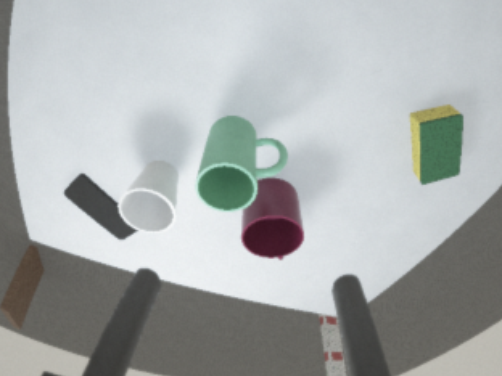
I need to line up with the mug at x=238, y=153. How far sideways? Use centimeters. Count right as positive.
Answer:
-2.3
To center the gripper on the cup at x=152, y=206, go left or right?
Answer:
left
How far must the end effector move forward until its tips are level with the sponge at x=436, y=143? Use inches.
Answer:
10.3
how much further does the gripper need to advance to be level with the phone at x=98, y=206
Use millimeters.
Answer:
298
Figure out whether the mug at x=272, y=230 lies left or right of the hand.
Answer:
right
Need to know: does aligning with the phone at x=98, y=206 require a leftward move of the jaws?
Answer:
yep
